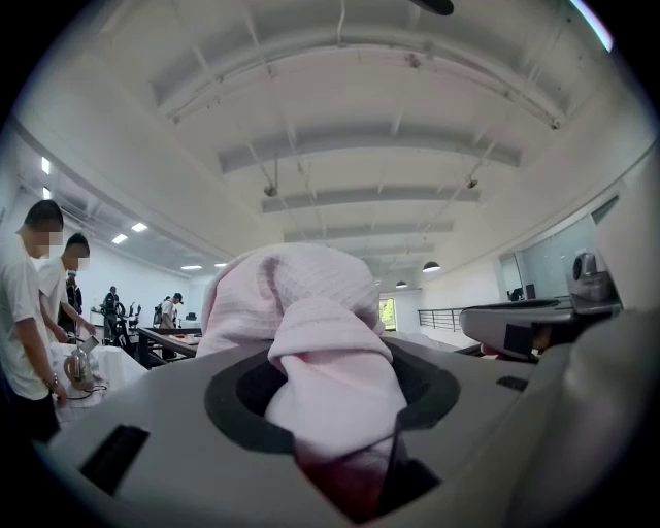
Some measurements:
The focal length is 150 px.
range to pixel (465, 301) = 4.18 metres
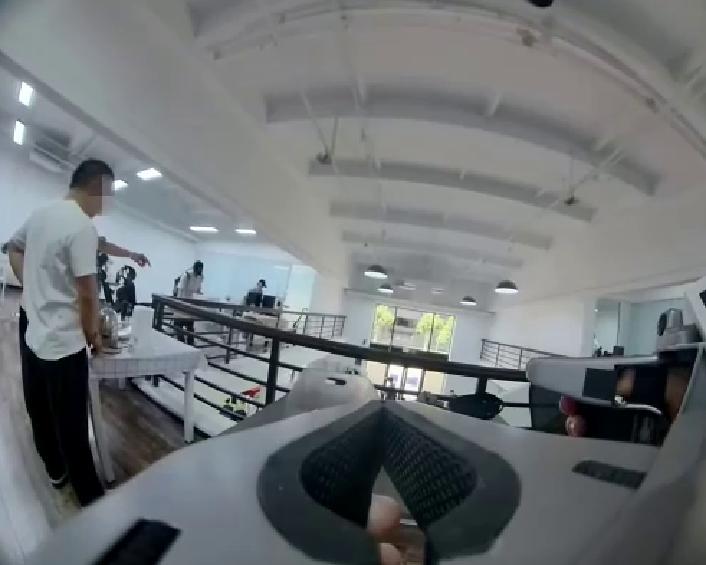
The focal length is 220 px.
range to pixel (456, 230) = 4.70 metres
